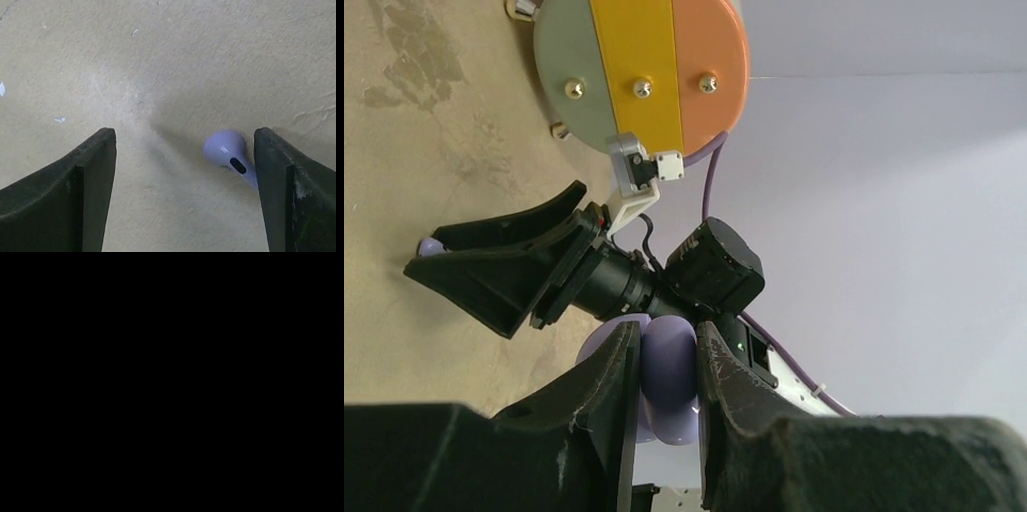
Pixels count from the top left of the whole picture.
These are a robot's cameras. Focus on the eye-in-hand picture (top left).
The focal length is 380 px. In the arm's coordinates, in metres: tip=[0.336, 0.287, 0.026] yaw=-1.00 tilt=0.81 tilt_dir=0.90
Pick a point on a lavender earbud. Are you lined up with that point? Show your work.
Lavender earbud: pixel (228, 151)
Spot straight below the gripper: (194, 128)
Gap right in the image: about 0.015 m
Gap up in the image: about -0.008 m
Image right, in the arm's axes = (cos(yaw), sin(yaw)) = (cos(-1.00), sin(-1.00)) = (0.540, -0.841)
Image up, in the arm's axes = (-sin(yaw), cos(yaw)) = (0.841, 0.540)
Move = gap right * image right + gap up * image up = 0.015 * (0.540, -0.841) + (-0.008) * (0.841, 0.540) = (0.001, -0.017) m
Target = tip + move = (0.336, 0.287) + (0.001, -0.017) = (0.337, 0.270) m
Length of the move = sqrt(0.001^2 + (-0.017)^2) = 0.017 m
Lined up (within 0.02 m)? 0.017 < 0.02, so yes
